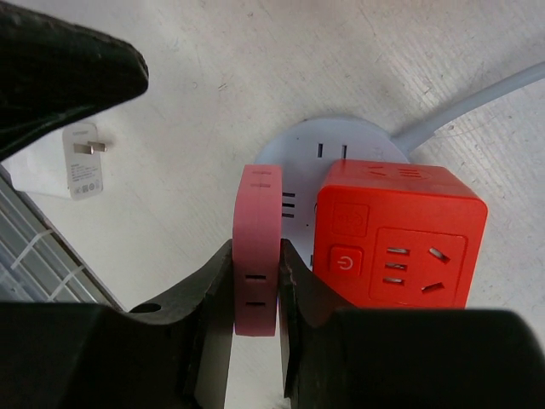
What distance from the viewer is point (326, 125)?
0.575 feet

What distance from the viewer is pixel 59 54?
0.069m

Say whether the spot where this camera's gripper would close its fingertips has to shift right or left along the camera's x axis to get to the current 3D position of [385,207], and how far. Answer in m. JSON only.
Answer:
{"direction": "right", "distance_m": 0.047}

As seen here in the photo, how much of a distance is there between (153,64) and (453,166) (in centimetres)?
20.0

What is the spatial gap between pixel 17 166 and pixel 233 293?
22.8 cm

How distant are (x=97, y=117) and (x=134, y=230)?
0.299 feet

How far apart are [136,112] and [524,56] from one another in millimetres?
235

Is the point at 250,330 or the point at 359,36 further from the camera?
the point at 359,36

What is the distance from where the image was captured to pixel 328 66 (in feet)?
0.632

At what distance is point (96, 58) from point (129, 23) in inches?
7.06

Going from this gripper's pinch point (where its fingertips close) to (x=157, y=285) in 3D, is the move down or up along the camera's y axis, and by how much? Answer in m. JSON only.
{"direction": "down", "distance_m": 0.048}

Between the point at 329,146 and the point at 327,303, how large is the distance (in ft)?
0.375

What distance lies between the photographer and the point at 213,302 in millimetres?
81

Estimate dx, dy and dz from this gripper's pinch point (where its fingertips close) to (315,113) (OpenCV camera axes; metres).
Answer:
(0.032, -0.075, 0.053)

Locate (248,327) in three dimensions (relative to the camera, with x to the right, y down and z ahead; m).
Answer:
(-0.009, 0.046, 0.128)

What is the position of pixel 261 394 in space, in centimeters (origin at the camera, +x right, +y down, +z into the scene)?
(-0.9, 15.9, 28.6)

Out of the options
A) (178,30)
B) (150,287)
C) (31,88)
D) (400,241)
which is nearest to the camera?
(31,88)

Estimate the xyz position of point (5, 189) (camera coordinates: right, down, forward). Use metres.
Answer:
(-0.245, -0.018, 0.302)

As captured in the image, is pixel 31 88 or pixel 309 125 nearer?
pixel 31 88

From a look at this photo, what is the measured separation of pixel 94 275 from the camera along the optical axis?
30.0 cm

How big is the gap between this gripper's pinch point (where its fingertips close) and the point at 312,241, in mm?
57

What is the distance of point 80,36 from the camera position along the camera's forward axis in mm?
71

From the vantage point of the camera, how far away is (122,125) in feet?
0.801

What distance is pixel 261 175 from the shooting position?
13.4cm

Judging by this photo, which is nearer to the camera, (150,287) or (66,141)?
(66,141)

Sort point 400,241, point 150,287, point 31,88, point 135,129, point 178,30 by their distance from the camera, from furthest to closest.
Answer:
1. point 150,287
2. point 135,129
3. point 178,30
4. point 400,241
5. point 31,88

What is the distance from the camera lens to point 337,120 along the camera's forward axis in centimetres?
17.3
